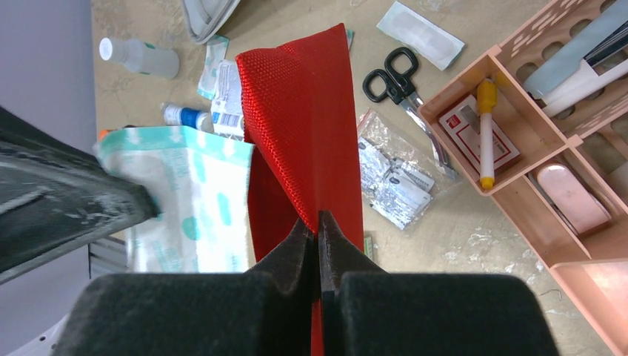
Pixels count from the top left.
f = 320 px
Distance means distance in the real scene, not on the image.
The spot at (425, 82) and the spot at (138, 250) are 30 cm apart.
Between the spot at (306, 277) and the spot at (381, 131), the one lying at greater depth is the spot at (381, 131).
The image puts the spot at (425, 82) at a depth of 33 cm.
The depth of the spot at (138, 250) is 13 cm.
